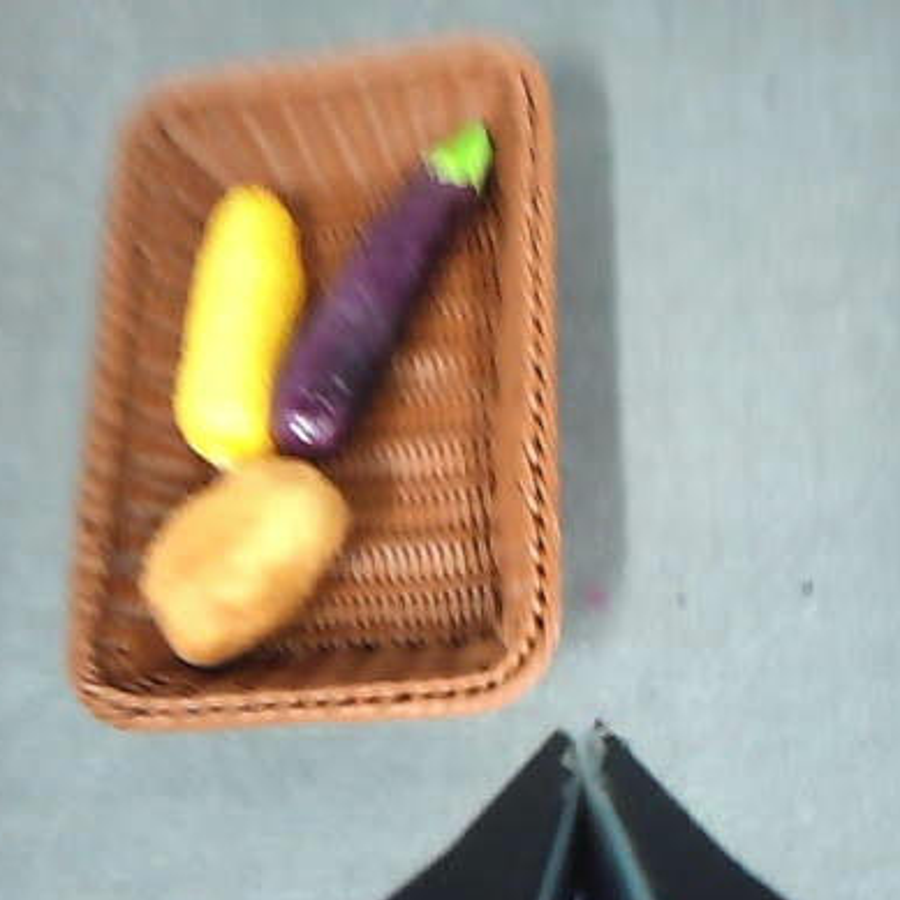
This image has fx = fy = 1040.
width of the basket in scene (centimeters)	19.2
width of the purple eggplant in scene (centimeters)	3.4
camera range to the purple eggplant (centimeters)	43.7
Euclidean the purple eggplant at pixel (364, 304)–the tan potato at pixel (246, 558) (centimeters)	11.9
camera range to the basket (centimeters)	43.5
